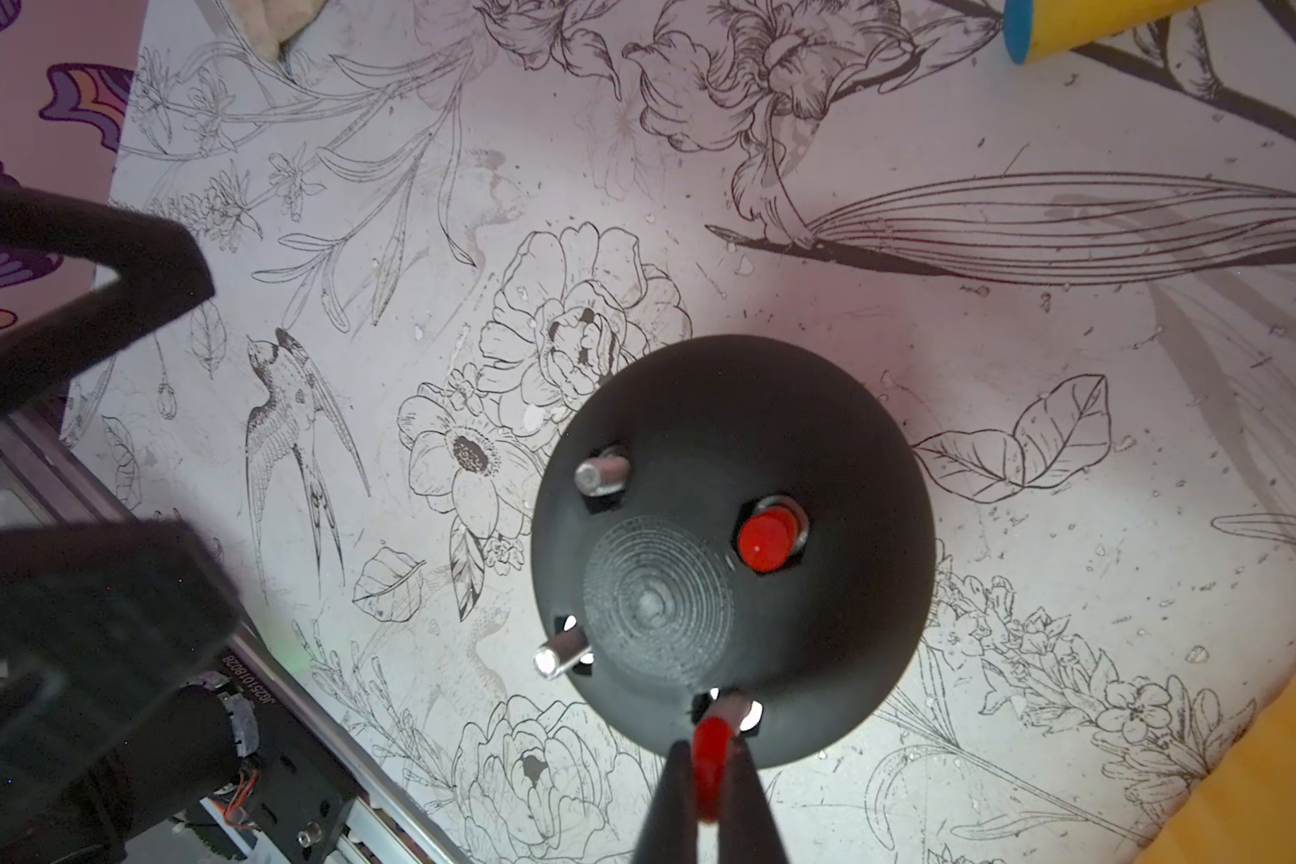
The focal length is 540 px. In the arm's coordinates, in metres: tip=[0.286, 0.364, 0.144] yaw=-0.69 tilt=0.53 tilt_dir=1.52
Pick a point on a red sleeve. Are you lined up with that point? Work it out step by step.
Red sleeve: pixel (709, 763)
Spot straight below the gripper: (734, 727)
Error right in the image ≈ 0.002 m
Error up in the image ≈ 0.003 m
Image right, in the arm's axes = (cos(yaw), sin(yaw)) = (cos(-0.69), sin(-0.69)) = (0.771, -0.637)
Image up, in the arm's axes = (-sin(yaw), cos(yaw)) = (0.637, 0.771)
Move = error right × image right + error up × image up = 0.002 × (0.771, -0.637) + 0.003 × (0.637, 0.771) = (0.003, 0.001) m
New position = tip + move = (0.286, 0.364) + (0.003, 0.001) = (0.289, 0.365) m
Length of the move = √(0.003² + 0.001²) = 0.003 m
Lined up (within 0.02 m)? 0.003 < 0.02, so yes
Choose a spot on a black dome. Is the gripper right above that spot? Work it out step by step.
Black dome: pixel (822, 412)
Spot straight below the gripper: (734, 727)
Error right in the image ≈ 0.014 m
Error up in the image ≈ 0.061 m
Image right, in the arm's axes = (cos(yaw), sin(yaw)) = (cos(-0.69), sin(-0.69)) = (0.771, -0.637)
Image up, in the arm's axes = (-sin(yaw), cos(yaw)) = (0.637, 0.771)
Move = error right × image right + error up × image up = 0.014 × (0.771, -0.637) + 0.061 × (0.637, 0.771) = (0.050, 0.038) m
New position = tip + move = (0.286, 0.364) + (0.050, 0.038) = (0.336, 0.402) m
Length of the move = √(0.050² + 0.038²) = 0.063 m
Lined up (within 0.02 m)? 0.063 ≥ 0.02, so no
